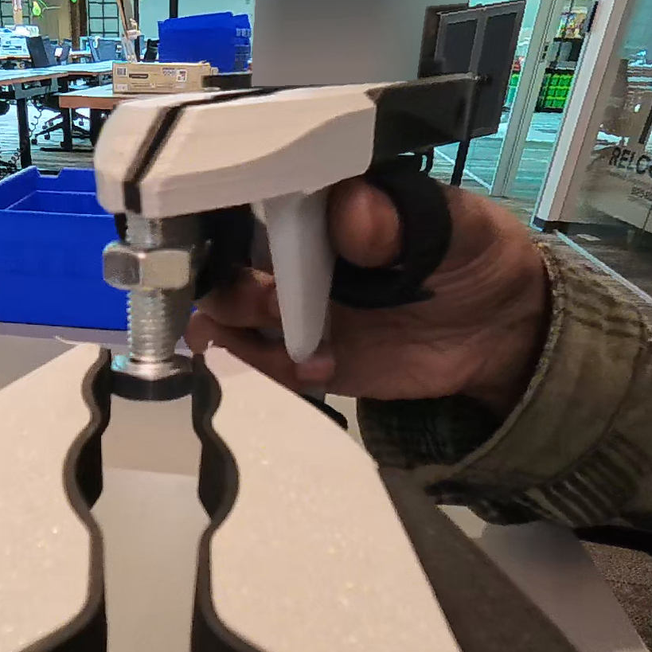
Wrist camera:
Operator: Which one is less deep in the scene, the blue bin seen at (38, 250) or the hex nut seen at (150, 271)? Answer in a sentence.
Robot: Between the blue bin seen at (38, 250) and the hex nut seen at (150, 271), the one more in the foreground is the hex nut.
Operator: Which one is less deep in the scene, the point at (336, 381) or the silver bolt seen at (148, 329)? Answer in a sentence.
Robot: Between the point at (336, 381) and the silver bolt seen at (148, 329), the one more in the foreground is the silver bolt seen at (148, 329).
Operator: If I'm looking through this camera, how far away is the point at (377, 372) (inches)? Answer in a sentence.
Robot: The point at (377, 372) has a depth from the camera of 9.3in.
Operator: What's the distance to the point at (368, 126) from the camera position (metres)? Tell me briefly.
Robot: The point at (368, 126) lies at roughly 0.143m from the camera.
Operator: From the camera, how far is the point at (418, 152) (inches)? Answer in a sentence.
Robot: In camera coordinates, the point at (418, 152) has a depth of 6.9in.
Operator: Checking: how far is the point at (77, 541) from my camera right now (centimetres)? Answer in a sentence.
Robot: Looking through the camera, the point at (77, 541) is about 7.3cm away.
